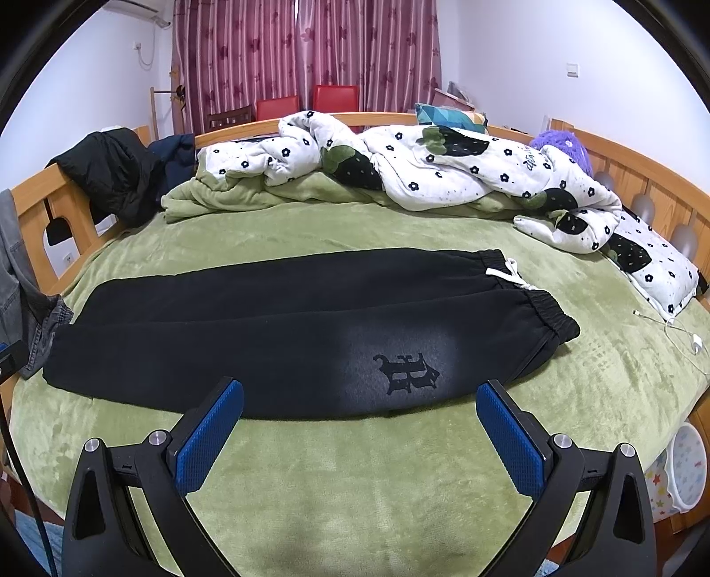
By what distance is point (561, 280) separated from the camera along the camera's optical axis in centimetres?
46.8

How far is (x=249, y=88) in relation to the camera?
63.51 inches

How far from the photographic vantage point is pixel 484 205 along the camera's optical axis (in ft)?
2.214

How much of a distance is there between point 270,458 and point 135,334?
306mm

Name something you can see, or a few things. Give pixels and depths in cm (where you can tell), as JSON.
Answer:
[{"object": "white drawstring", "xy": [510, 277], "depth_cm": 41.4}, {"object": "rumpled white flowered quilt", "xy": [443, 168], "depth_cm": 66.6}, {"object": "dark emblem", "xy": [406, 370], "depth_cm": 30.0}, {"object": "white charger cable", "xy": [696, 342]}]

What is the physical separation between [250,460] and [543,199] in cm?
83.1

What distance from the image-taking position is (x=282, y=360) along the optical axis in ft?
1.011

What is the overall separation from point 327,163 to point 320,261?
389mm

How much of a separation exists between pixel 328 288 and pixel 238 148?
32.57 inches

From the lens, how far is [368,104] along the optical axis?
1.894 metres

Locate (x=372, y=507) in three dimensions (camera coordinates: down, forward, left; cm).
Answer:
(18.7, 20.0, -1.2)

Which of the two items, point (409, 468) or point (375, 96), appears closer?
point (409, 468)

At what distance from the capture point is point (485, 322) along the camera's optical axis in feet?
1.130

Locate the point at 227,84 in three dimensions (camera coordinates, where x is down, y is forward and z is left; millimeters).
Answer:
(-1828, 1539, 1108)

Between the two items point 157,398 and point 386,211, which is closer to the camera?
point 157,398

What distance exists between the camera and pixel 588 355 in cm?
31.3

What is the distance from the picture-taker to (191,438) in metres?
0.066

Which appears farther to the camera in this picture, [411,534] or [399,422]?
[399,422]
